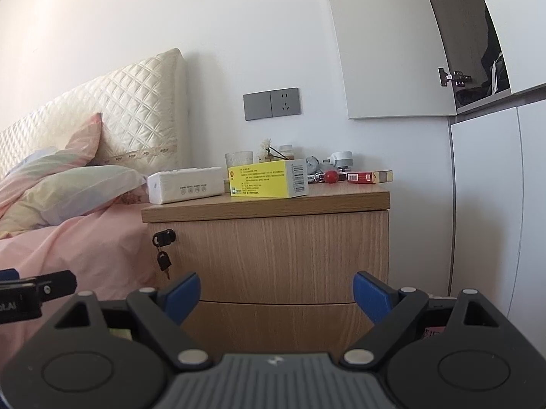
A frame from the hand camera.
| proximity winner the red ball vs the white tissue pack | The white tissue pack |
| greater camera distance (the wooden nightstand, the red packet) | The red packet |
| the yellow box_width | 5.3 centimeters |
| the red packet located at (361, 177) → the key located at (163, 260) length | 38.4 centimeters |
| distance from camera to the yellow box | 41.2 centimeters |
